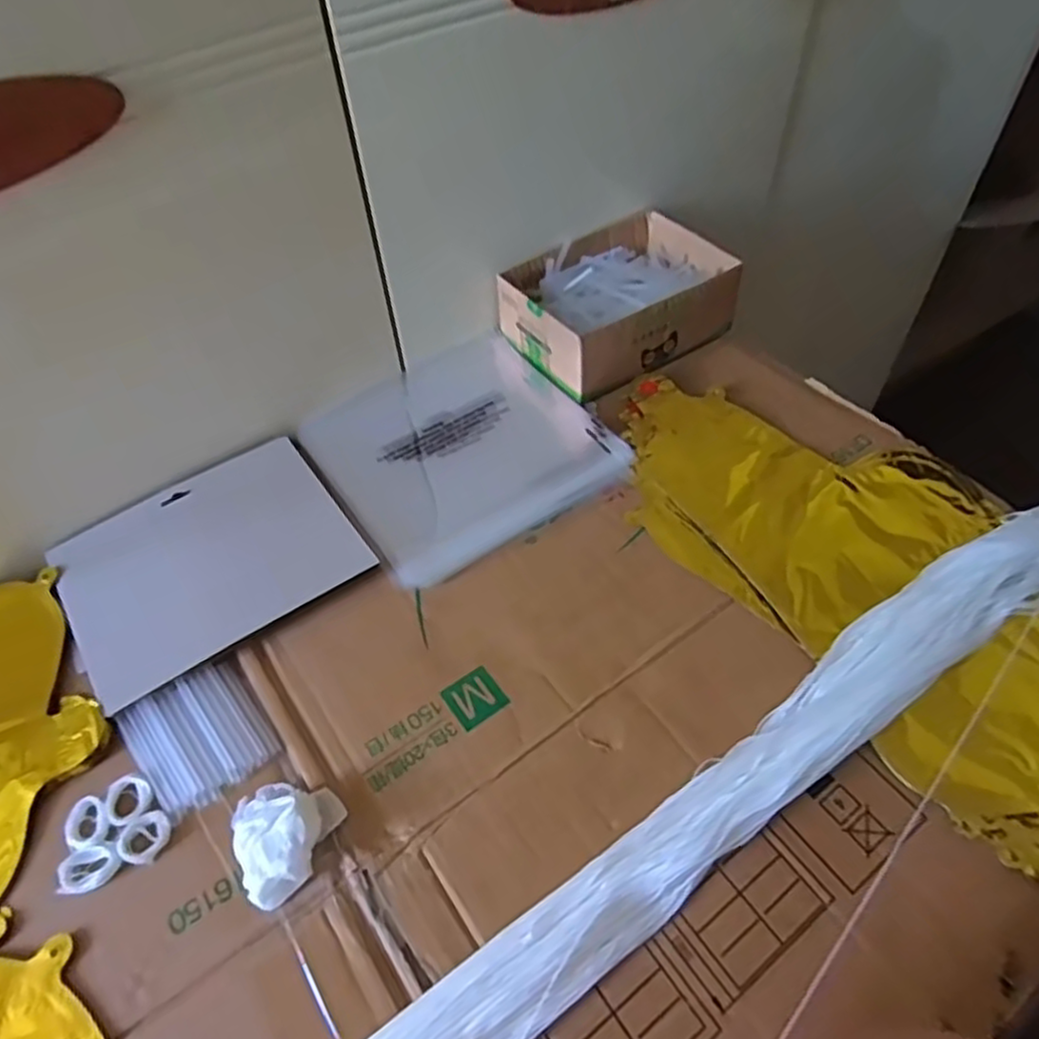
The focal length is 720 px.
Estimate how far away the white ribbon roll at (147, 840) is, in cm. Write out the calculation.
Edge pixels: (122, 860), (167, 815)
Physical span: about 3.6 cm
Span in pixels = sqrt((167 - 122)^2 + (860 - 815)^2) = 64 px
Depth = focal length * physical span / span in pixels = 720 * 3.6 / 64 = 40.5 cm
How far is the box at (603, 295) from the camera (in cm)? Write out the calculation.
Edge pixels: (517, 353), (729, 253)
Physical span: about 21.3 cm
Span in pixels = sqrt((729 - 517)^2 + (353 - 253)^2) = 234 px
Depth = focal length * physical span / span in pixels = 720 * 21.3 / 234 = 65.5 cm
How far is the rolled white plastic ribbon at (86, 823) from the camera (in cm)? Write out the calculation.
Edge pixels: (86, 795), (86, 848)
Physical span: about 3.0 cm
Span in pixels = 848 - 795 = 53 px
Depth = focal length * physical span / span in pixels = 720 * 3.0 / 53 = 40.8 cm
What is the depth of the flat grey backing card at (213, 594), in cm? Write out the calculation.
Edge pixels: (75, 645), (333, 496)
Physical span: about 21.8 cm
Span in pixels = sqrt((333 - 75)^2 + (645 - 496)^2) = 298 px
Depth = focal length * physical span / span in pixels = 720 * 21.8 / 298 = 52.7 cm
